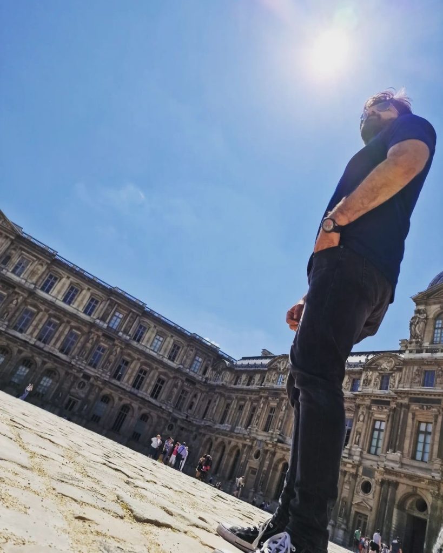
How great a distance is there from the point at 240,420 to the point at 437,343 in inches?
810

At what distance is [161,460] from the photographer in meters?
25.0

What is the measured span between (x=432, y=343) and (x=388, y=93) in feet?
80.5

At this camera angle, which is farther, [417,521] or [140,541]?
[417,521]

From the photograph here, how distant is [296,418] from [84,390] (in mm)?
36020

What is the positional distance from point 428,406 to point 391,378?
3500 mm

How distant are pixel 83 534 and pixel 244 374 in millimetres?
38876

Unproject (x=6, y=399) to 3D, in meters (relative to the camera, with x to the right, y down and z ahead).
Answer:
(-5.45, 3.12, 8.55)

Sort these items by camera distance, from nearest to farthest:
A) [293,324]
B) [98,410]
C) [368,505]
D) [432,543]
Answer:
[293,324]
[432,543]
[368,505]
[98,410]

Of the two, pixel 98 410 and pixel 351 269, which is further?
pixel 98 410

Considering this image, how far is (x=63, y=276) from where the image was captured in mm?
36500

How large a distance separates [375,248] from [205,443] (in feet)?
130

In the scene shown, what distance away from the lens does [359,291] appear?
6.97 ft

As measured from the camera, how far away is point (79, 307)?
36.2 metres

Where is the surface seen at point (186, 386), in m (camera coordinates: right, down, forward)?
(-4.11, 12.86, 39.38)

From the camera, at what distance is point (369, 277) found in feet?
7.06

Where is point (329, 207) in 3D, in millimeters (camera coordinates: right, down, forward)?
(853, -551, 2670)

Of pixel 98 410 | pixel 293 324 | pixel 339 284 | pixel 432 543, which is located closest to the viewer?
pixel 339 284

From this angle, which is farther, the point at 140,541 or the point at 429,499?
the point at 429,499

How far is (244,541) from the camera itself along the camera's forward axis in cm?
207

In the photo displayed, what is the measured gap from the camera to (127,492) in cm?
252

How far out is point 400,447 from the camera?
2067cm

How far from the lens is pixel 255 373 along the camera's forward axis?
37438mm
